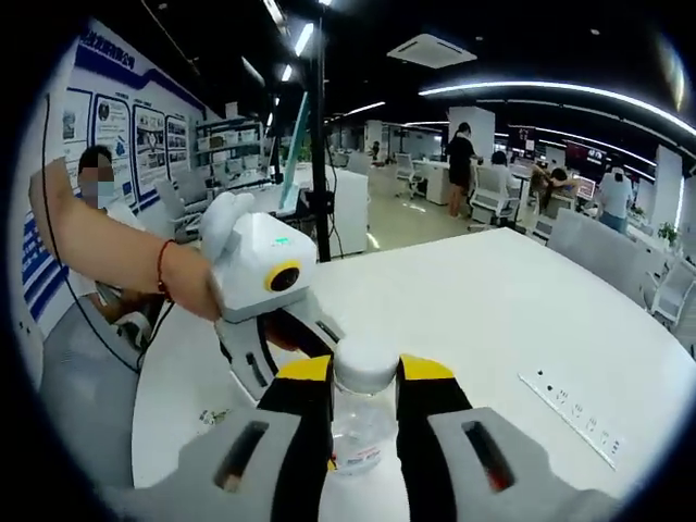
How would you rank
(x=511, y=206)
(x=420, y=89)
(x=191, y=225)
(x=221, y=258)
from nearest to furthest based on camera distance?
(x=221, y=258), (x=191, y=225), (x=511, y=206), (x=420, y=89)

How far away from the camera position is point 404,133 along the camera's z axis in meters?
5.031

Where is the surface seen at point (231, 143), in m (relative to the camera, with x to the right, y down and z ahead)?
(-2.441, -2.094, 3.468)

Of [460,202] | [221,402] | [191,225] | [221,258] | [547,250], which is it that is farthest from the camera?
[460,202]

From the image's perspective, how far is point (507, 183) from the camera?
7.752 feet

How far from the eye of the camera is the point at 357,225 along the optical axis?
2.089 m

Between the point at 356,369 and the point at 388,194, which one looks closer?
the point at 356,369

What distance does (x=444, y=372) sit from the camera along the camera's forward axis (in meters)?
0.087

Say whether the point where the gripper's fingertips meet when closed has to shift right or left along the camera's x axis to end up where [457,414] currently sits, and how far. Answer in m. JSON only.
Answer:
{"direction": "right", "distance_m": 0.019}

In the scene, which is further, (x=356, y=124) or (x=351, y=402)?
(x=356, y=124)

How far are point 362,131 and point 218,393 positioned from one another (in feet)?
19.172

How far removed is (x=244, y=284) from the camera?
0.416 feet

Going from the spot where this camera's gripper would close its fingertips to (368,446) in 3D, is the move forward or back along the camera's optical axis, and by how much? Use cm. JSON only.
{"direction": "forward", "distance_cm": 5.8}

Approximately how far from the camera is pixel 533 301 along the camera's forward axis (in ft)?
1.300

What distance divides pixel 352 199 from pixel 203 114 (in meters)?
4.168

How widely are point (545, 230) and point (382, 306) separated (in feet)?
7.772

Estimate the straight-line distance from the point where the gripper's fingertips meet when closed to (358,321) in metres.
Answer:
0.258

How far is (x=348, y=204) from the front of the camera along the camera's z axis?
1963mm

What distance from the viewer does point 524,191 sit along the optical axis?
288.1 cm

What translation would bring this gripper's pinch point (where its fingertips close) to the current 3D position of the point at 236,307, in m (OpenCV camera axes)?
(-0.091, -0.021, 0.002)

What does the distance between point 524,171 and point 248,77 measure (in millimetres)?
3412

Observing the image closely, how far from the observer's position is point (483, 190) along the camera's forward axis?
8.466 ft

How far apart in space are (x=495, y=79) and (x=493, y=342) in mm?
4683

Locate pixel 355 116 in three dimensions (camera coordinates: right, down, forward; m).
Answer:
(-0.133, -3.363, 4.930)

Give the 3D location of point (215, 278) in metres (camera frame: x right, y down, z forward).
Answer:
(-0.096, 0.017, 0.130)

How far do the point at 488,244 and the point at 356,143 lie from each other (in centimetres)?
530.1

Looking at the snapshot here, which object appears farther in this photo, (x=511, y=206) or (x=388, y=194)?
(x=388, y=194)
